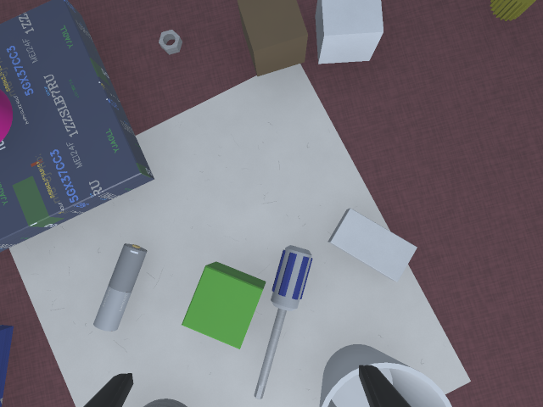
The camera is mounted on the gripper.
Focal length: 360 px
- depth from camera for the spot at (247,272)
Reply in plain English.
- From where the picture was taken, the spot at (247,272) is about 28.9cm away.
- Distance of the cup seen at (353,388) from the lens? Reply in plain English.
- The cup seen at (353,388) lies at roughly 27.5cm from the camera.
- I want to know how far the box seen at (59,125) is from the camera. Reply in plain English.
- Along the camera's viewing axis, the box seen at (59,125) is 27.6cm out.
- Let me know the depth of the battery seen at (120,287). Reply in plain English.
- The distance from the camera to the battery seen at (120,287) is 27.3cm.
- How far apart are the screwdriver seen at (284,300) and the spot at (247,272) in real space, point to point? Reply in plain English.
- The vector from the screwdriver seen at (284,300) to the spot at (247,272) has a length of 4.1cm.
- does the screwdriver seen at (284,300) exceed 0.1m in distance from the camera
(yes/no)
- Yes.
